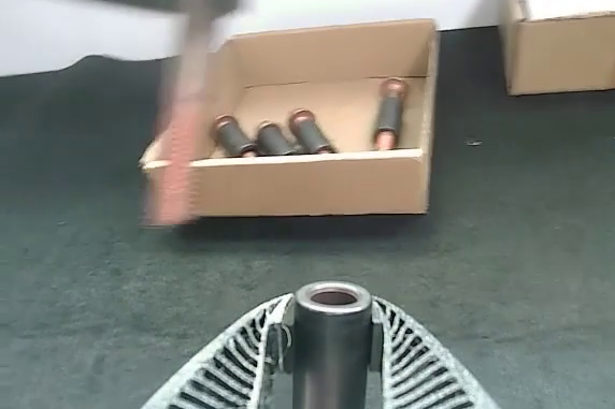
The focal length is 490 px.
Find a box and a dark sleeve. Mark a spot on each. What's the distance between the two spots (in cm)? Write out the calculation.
Box: at (313, 181), depth: about 26.2 cm
Dark sleeve: at (331, 360), depth: about 11.5 cm
Offset in the image plane: about 6.0 cm
Depth offset = 26.2 - 11.5 = 14.7 cm
Total distance = sqrt(offset in the image plane^2 + depth offset^2) = sqrt(6.0^2 + 14.7^2) = 15.9 cm
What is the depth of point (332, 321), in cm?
11.2
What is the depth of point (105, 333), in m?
0.270
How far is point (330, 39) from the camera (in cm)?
36.1
